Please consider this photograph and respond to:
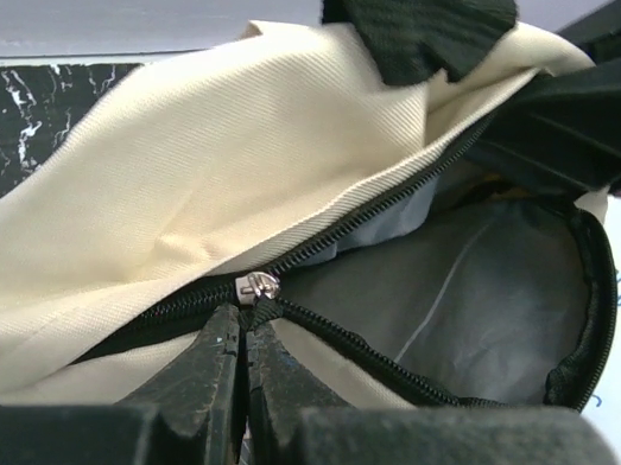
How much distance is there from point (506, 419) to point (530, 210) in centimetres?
22.7

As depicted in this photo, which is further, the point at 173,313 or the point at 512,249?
the point at 512,249

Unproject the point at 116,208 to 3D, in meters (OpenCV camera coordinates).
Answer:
(-0.057, -0.007, 0.147)

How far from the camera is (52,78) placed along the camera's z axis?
49.9 centimetres

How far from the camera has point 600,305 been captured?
22.3cm

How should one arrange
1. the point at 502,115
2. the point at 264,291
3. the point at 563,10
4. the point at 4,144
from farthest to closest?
the point at 563,10 → the point at 4,144 → the point at 502,115 → the point at 264,291

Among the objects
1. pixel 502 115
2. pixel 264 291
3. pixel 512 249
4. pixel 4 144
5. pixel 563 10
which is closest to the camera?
pixel 264 291

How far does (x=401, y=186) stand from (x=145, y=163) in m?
0.077

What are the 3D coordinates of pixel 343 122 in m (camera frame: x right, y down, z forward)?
(0.009, -0.032, 0.155)

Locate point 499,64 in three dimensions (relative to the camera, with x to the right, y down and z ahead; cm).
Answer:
(6.0, -5.4, 17.6)

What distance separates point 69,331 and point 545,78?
0.186 meters

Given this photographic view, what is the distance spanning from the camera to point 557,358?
0.728 feet

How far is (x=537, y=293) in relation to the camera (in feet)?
0.758

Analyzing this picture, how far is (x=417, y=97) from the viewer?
0.158 m

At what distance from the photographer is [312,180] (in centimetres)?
16.1

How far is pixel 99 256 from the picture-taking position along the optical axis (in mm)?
152

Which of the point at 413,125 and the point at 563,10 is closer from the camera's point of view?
the point at 413,125

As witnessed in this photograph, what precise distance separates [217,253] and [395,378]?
64mm

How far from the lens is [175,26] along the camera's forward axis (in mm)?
580

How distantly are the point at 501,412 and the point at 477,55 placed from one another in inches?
5.94

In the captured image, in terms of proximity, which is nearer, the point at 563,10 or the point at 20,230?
the point at 20,230

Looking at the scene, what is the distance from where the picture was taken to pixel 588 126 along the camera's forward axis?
0.211 metres

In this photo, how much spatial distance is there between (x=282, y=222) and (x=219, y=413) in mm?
88
